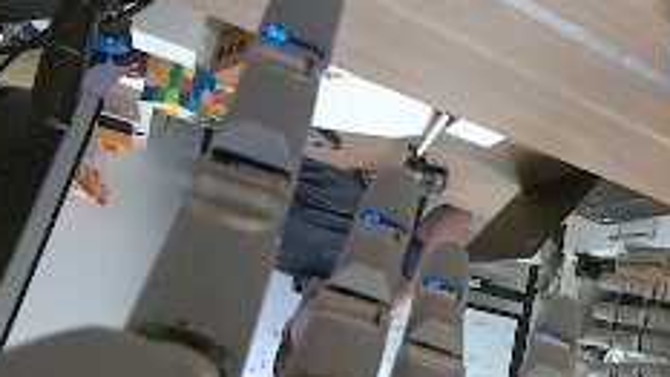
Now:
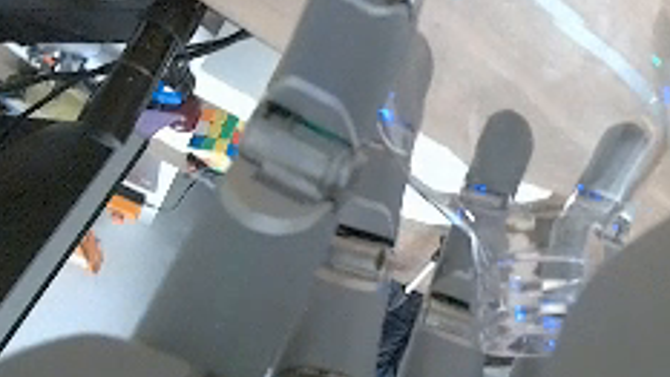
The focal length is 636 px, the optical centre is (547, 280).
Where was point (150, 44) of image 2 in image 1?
[72, 21]
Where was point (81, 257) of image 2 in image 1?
[83, 193]
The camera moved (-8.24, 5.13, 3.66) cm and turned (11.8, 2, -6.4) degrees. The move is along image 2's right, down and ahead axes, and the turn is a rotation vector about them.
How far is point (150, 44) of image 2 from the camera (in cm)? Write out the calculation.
Match in image 1: (72, 21)
Lens distortion: small, but non-square pixels can throw off triangulation
Estimated depth ≈ 57.5 cm
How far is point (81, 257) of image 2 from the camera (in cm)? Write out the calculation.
Match in image 1: (83, 193)
Lens distortion: small, but non-square pixels can throw off triangulation
Estimated depth ≈ 172.4 cm
